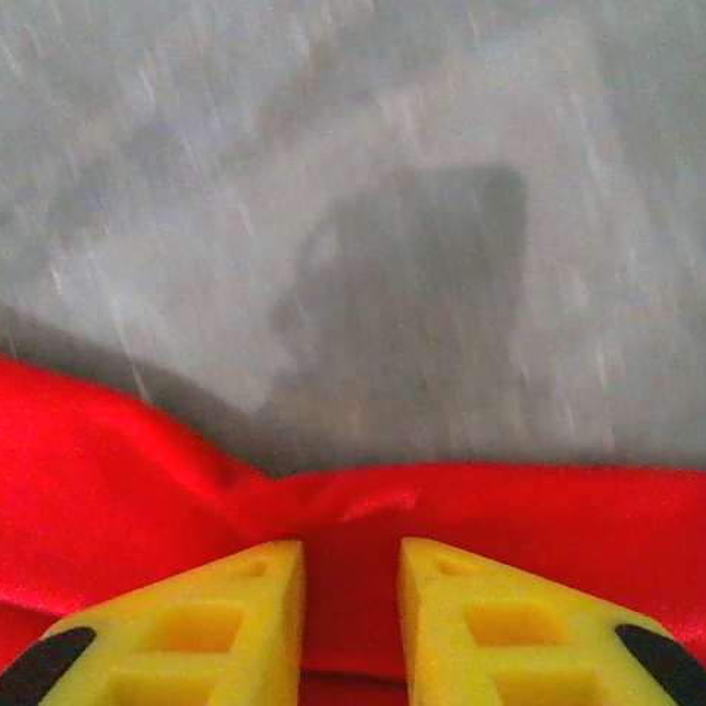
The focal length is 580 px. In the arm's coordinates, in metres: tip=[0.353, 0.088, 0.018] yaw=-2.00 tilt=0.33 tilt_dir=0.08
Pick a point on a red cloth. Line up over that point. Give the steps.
Red cloth: at (21, 441)
Going straight down, the gripper lands at: (352, 564)
Offset right in the picture ≈ -0.053 m
Offset up in the picture ≈ 0.020 m
Picture right, in the arm's axes = (cos(yaw), sin(yaw)) = (cos(-2.00), sin(-2.00)) = (-0.416, -0.909)
Picture up, in the arm's axes = (-sin(yaw), cos(yaw)) = (0.909, -0.416)
Move = offset right * picture right + offset up * picture up = -0.053 * (-0.416, -0.909) + 0.020 * (0.909, -0.416) = (0.040, 0.040) m
Target = tip + move = (0.353, 0.088) + (0.040, 0.040) = (0.393, 0.128) m
Distance to move = sqrt(0.040^2 + 0.040^2) = 0.057 m
Lined up to begin with (within 0.02 m)? 0.057 >= 0.02, so no
